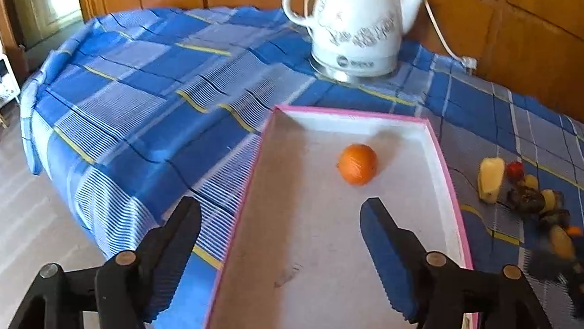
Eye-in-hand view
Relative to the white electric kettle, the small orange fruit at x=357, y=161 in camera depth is closer.
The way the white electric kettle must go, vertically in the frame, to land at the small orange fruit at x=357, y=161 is down.
